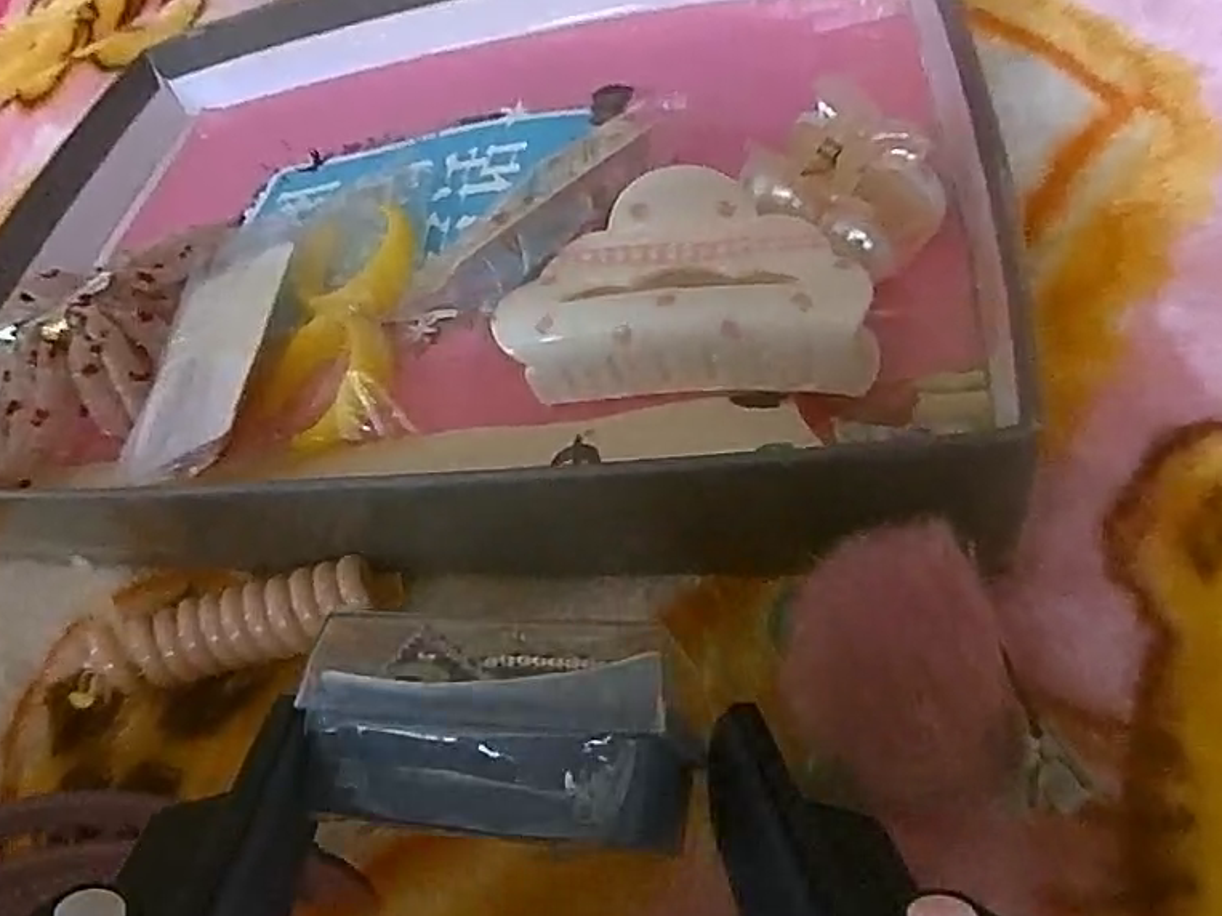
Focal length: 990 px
Pushing the pink ribbed clip to the small blue packet moves it, in depth from the camera, closer
Which way the pink ribbed clip moves to reach the pink fluffy pom-pom, left or right in the image: right.
toward the grey shallow box seen at <458, 529>, the camera-relative depth direction for the small blue packet: farther
The horizontal direction the grey shallow box seen at <458, 529> must move in the image to reach the pink ribbed clip is left.
direction to move the small blue packet to reach the pink fluffy pom-pom, left or right: right
Pushing the pink fluffy pom-pom to the pink ribbed clip moves it, in depth from the camera, farther
